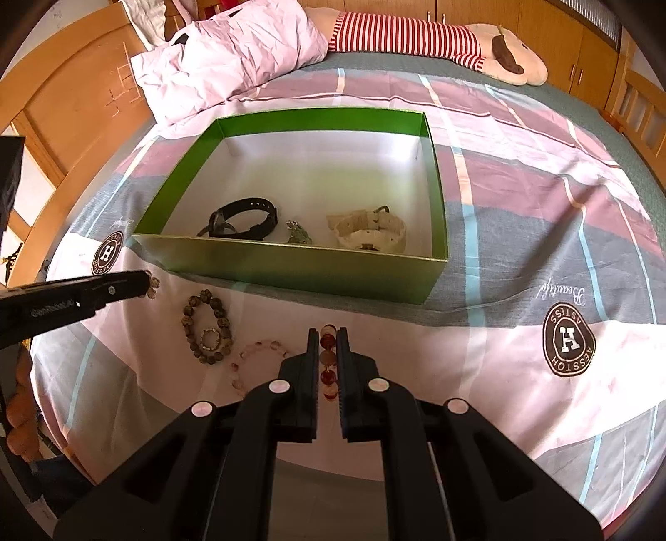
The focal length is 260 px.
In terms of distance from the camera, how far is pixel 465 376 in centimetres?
16.7

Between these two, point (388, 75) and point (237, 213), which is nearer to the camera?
point (237, 213)

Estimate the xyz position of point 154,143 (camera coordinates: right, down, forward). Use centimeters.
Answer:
(-38.6, -28.2, 41.8)

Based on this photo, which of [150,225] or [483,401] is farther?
[150,225]

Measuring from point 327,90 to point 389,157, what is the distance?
11.30 inches

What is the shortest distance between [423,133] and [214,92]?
516mm

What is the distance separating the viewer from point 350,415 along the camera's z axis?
6.5 centimetres

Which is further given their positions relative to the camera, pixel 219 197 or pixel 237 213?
pixel 219 197

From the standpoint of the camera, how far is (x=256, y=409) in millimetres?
63

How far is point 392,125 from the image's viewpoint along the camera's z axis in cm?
26.1

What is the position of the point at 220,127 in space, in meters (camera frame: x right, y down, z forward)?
(-0.150, -0.200, 0.293)

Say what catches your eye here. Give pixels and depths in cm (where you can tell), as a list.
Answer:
- black watch (244, 219): 27.5 cm
- small charm (298, 234): 24.5 cm
- pink pillow (224, 54)
- brown bead bracelet (207, 328)
- cream strap (369, 232): 19.8 cm
- green box (291, 266): 18.6 cm

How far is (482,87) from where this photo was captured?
1.435 feet

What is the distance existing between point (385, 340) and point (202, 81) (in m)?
0.66

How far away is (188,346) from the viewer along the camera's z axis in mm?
207

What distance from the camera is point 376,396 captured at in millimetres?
70

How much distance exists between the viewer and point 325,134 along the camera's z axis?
289 millimetres

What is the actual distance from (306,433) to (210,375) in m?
0.17
